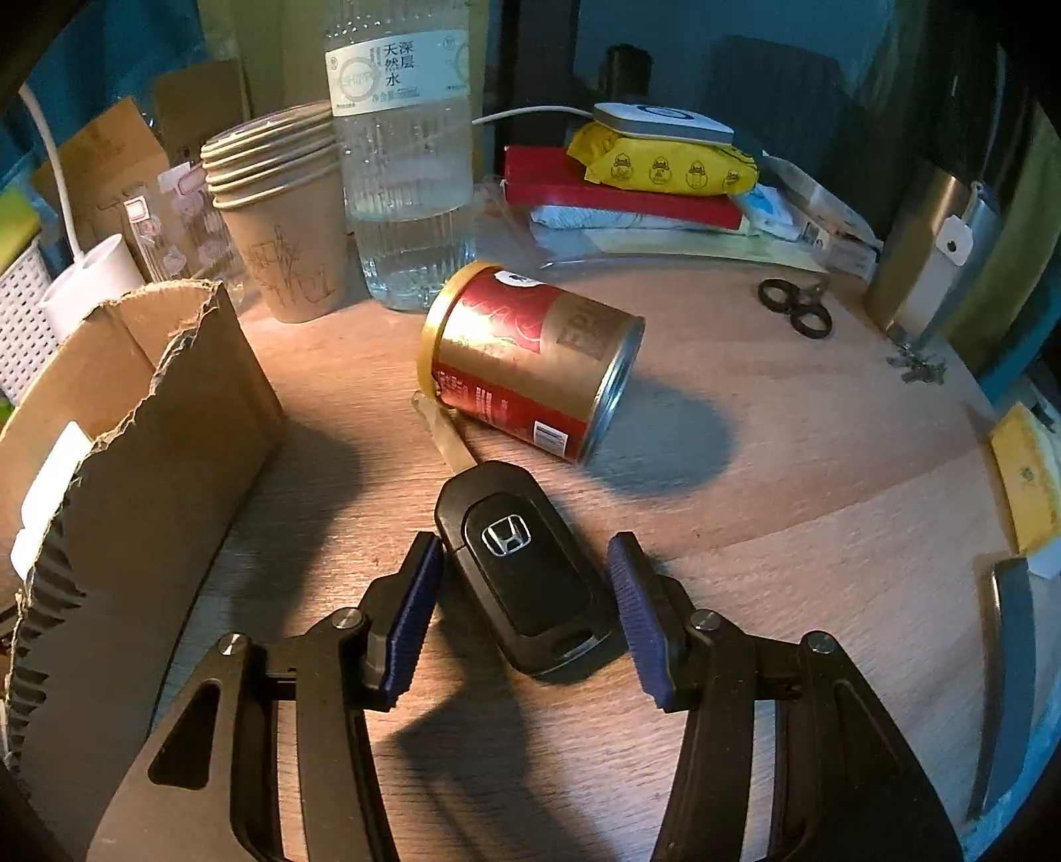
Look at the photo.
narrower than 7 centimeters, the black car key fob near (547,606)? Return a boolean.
true
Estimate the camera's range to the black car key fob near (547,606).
I'd estimate 10.3 centimeters.
